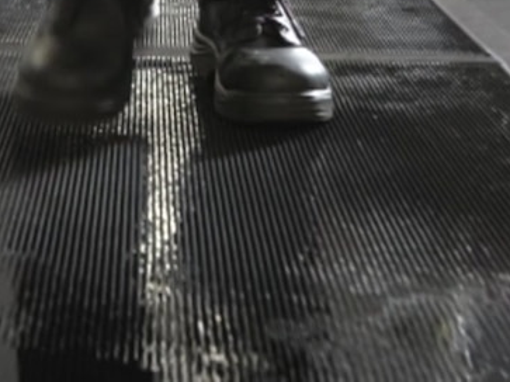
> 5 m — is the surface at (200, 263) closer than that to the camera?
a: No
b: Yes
b: Yes
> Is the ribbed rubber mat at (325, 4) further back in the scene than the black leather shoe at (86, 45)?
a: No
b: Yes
b: Yes
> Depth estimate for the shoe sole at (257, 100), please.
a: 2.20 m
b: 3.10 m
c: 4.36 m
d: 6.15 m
a: 2.20 m
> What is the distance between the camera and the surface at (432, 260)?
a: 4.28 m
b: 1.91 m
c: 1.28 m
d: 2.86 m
b: 1.91 m
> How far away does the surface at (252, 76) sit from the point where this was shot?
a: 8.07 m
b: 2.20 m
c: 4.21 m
b: 2.20 m
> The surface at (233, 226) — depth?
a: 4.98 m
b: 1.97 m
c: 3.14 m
b: 1.97 m
